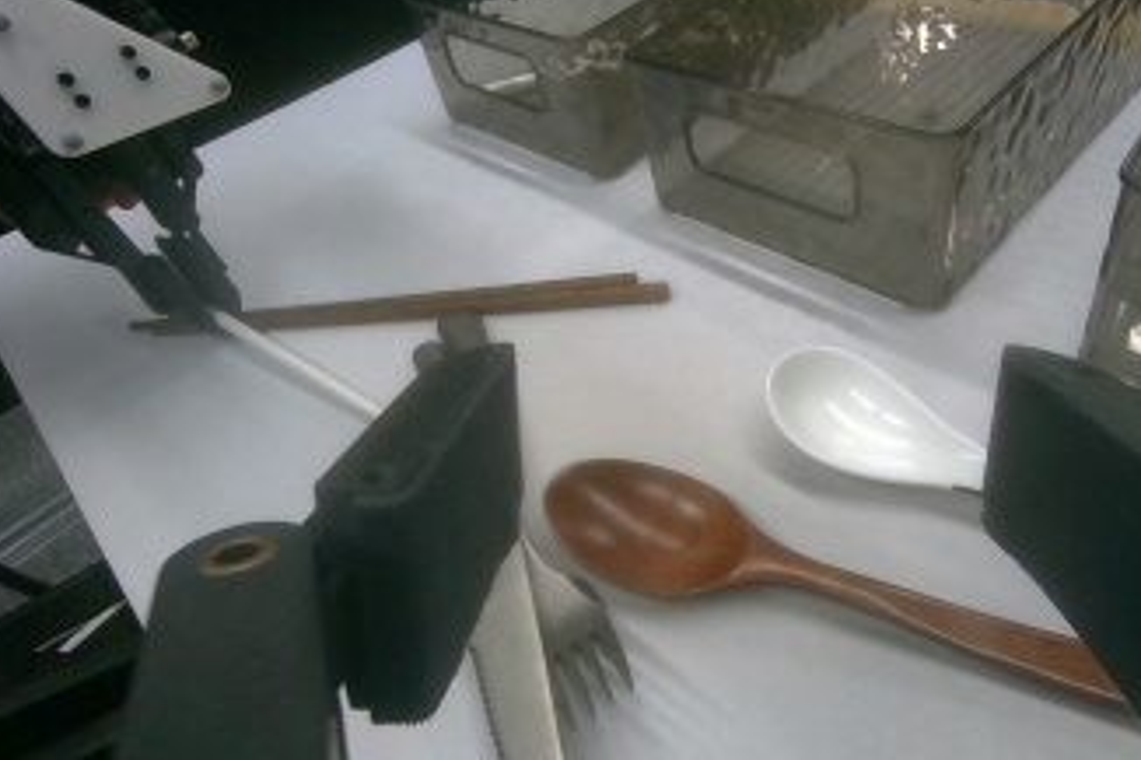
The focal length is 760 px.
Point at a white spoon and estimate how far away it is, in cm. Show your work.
Position in the image: (855, 422)
Endpoints: (776, 367), (959, 490)
Apparent size = √((959 - 776)² + (490 - 367)²) = 220 px
True size ≈ 6.8 cm
Depth = focal length × true size / apparent size = 760 × 6.8 / 220 = 23.5 cm
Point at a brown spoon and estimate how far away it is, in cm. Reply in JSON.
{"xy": [680, 534], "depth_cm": 21.9}
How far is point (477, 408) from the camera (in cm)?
8.3
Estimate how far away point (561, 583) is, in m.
0.226
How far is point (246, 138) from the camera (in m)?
0.502
